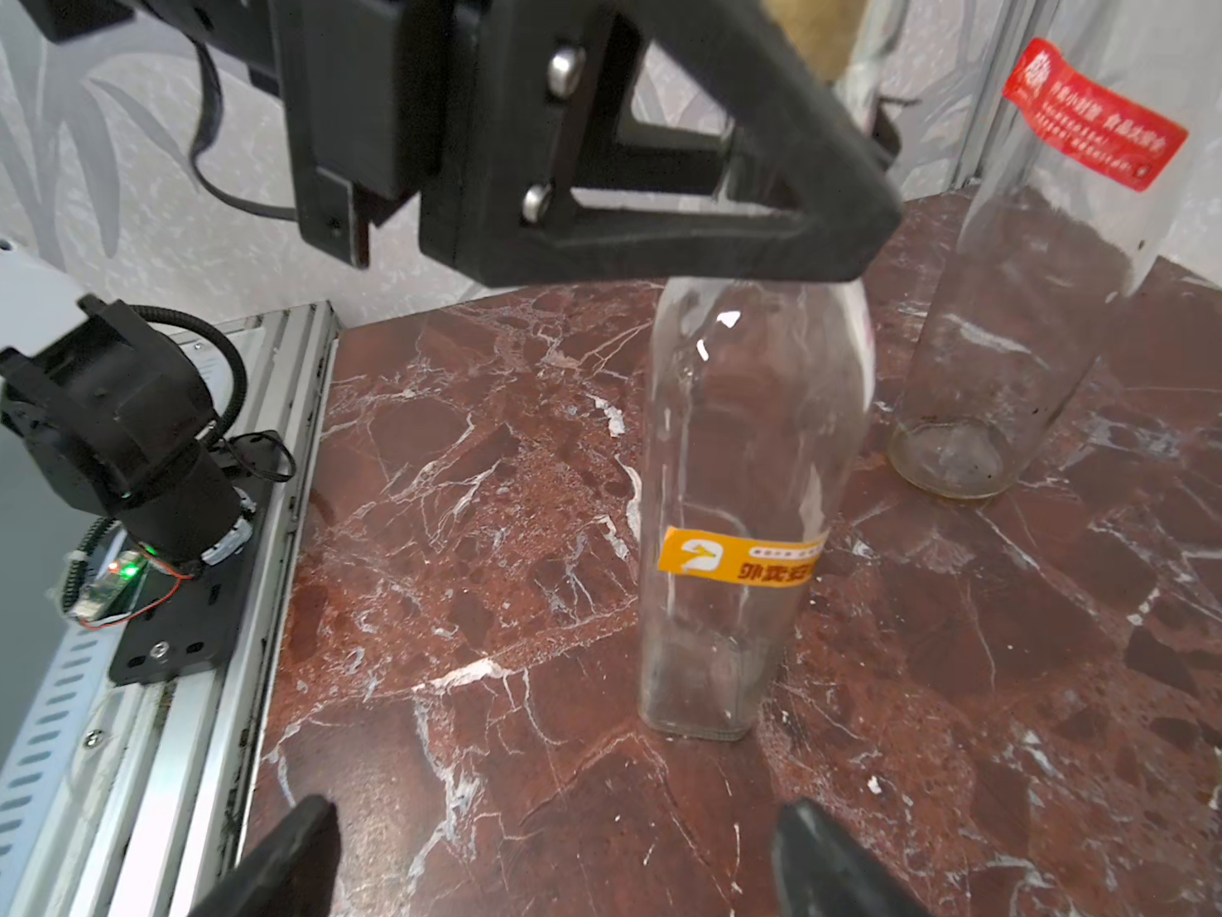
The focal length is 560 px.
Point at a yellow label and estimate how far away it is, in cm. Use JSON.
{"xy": [695, 553], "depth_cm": 17.2}
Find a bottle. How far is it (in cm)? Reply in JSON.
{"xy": [1081, 191], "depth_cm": 22.1}
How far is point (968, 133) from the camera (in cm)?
60.1
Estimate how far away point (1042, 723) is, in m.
0.25
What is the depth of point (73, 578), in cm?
38.3
